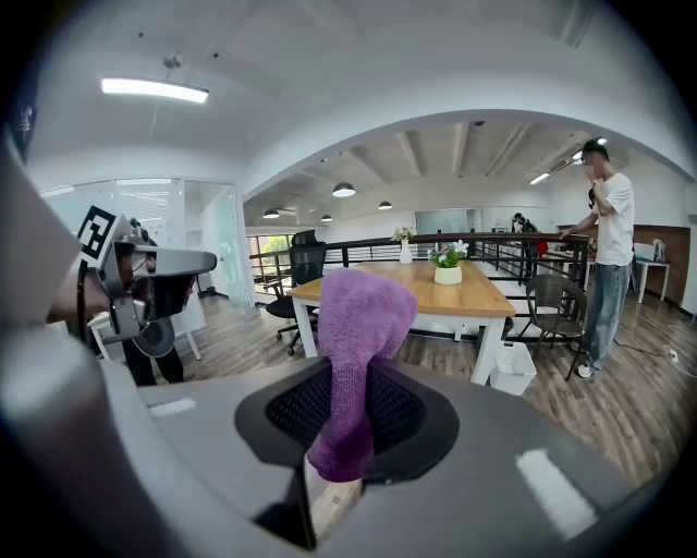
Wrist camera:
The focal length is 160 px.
### Which object has the greater depth, pixel (425, 366) or pixel (207, 330)?
Pixel (207, 330).

### Tell me the distance from the viewpoint to pixel (313, 339).
0.95 metres.

### How far are pixel (425, 366) and pixel (330, 142) from each other?
2.43 metres.

### how much further back is pixel (231, 171) compared to pixel (369, 269)
1.06 metres.

